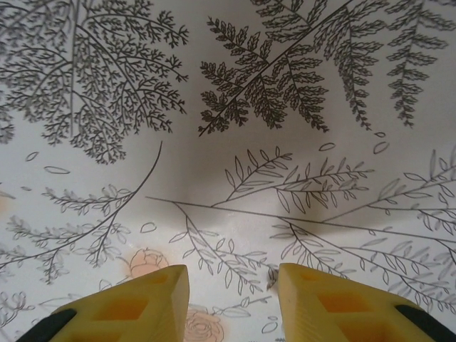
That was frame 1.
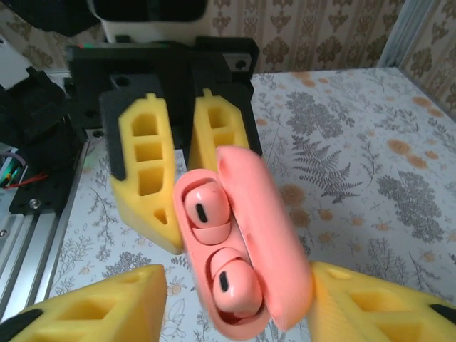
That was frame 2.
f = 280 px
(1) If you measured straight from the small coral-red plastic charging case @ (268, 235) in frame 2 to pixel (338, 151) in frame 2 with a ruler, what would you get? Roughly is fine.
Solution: ~17 inches
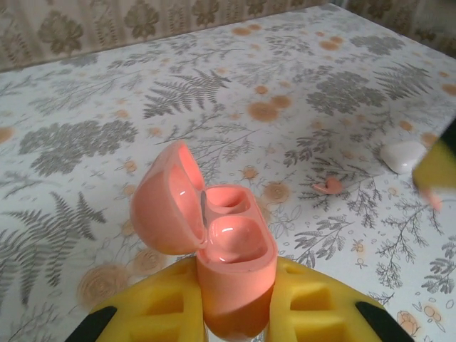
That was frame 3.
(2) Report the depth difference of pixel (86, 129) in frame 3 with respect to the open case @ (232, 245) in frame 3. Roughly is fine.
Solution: ~11 inches
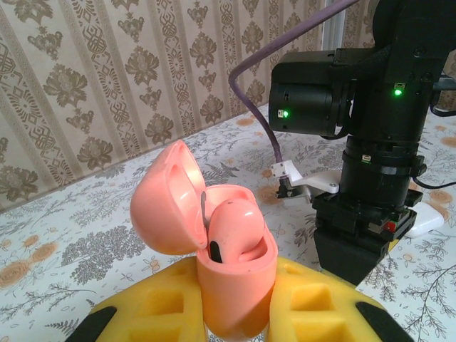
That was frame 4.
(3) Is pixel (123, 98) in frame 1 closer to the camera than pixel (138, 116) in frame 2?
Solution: Yes
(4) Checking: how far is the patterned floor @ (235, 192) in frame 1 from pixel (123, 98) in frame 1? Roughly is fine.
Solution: ~2 inches
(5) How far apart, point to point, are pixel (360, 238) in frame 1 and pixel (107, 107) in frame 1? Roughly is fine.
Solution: ~4 inches
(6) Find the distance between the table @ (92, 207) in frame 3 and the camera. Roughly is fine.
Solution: ~11 inches
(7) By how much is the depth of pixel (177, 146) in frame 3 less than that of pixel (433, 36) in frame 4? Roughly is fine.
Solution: 3 inches
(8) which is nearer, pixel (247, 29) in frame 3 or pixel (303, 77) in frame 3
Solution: Pixel (303, 77) in frame 3
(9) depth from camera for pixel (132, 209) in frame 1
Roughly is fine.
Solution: ~4 inches
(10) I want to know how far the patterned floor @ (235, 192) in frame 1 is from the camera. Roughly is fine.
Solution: ~4 inches
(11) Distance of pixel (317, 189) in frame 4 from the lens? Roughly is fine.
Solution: ~11 inches
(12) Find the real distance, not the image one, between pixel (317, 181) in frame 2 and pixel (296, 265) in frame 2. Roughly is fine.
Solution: ~15 inches
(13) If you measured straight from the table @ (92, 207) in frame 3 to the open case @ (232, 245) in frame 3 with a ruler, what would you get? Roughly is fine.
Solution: ~9 inches
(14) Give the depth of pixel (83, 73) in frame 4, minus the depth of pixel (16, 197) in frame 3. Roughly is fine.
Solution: 8 inches
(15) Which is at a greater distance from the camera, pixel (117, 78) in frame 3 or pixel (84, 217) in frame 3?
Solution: Pixel (117, 78) in frame 3
